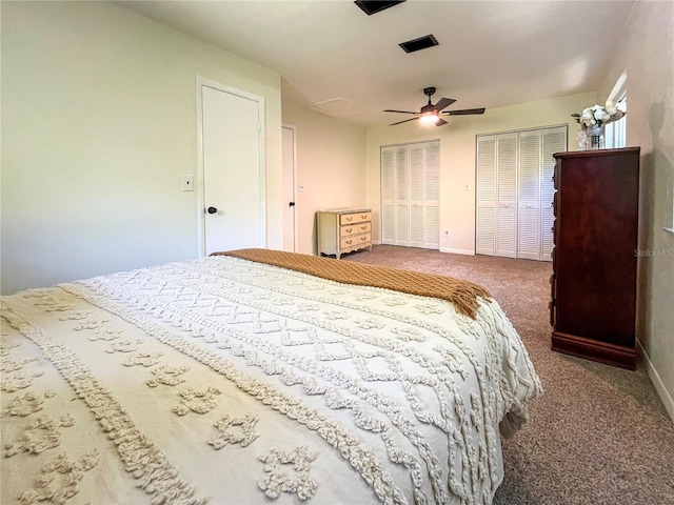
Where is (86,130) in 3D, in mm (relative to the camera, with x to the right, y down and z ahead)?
(-1722, -838, 2354)

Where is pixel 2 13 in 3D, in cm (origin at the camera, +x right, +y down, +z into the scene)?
(-195, -140, 199)

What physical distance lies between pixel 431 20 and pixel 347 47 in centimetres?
82

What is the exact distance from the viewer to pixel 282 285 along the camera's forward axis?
4.58 feet

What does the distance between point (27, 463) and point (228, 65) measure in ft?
11.5

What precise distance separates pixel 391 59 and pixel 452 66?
2.38ft

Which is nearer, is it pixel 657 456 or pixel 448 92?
pixel 657 456

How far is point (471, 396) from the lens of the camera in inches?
32.2

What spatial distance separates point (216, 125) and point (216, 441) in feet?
10.4

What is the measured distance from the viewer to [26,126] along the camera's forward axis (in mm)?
2090

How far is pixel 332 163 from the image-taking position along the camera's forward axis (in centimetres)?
607

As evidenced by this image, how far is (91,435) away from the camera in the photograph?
0.55 m

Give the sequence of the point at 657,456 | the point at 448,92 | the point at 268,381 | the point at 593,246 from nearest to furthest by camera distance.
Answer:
the point at 268,381
the point at 657,456
the point at 593,246
the point at 448,92

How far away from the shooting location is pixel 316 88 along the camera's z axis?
439cm

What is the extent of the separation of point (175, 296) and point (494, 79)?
442 centimetres

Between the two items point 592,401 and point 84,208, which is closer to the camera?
point 592,401

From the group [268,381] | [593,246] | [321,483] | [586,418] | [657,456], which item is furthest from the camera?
[593,246]

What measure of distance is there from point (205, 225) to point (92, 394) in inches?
104

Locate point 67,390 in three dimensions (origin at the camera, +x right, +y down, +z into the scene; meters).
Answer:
(-0.52, 0.27, 0.66)

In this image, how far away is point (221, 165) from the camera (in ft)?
10.6

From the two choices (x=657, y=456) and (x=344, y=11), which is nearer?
(x=657, y=456)

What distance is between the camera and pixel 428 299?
1.17 meters

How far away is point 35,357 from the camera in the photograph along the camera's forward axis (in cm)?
80
